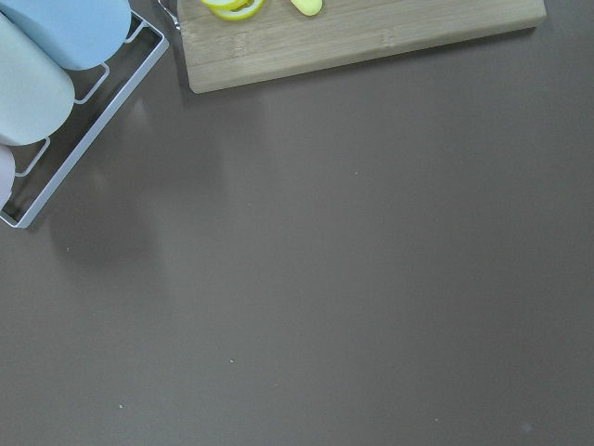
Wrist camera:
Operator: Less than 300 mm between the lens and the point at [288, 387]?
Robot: no
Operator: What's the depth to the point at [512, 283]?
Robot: 386 mm
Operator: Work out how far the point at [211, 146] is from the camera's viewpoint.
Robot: 406 mm
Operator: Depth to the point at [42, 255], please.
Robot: 406 mm
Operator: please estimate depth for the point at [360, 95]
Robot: 403 mm
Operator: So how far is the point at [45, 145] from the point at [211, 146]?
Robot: 156 mm
